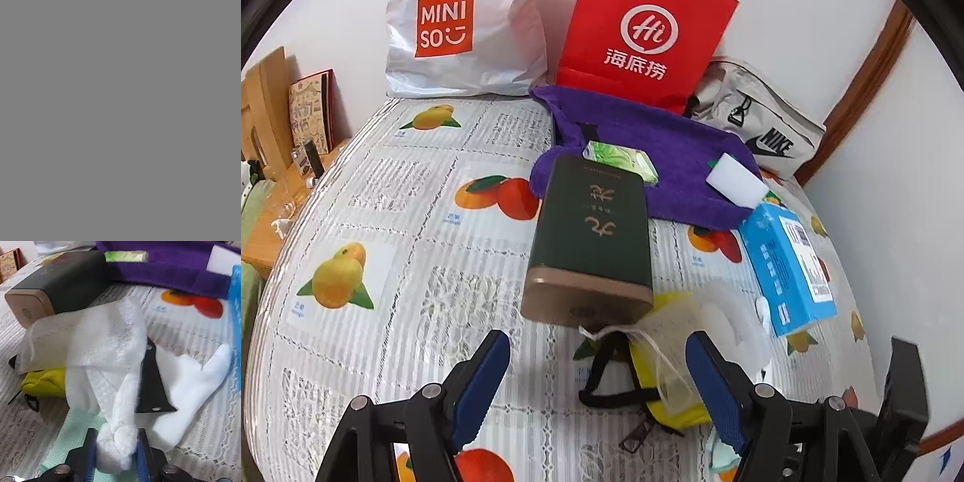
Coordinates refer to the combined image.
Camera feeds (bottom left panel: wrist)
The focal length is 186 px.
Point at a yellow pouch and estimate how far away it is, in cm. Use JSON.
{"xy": [46, 380], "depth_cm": 13.4}
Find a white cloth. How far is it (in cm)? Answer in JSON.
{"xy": [121, 423], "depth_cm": 11.8}
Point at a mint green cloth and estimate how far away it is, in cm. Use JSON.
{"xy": [76, 440], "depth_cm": 13.1}
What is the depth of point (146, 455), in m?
0.088
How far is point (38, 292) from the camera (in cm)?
15.7
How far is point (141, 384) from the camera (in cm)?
13.2
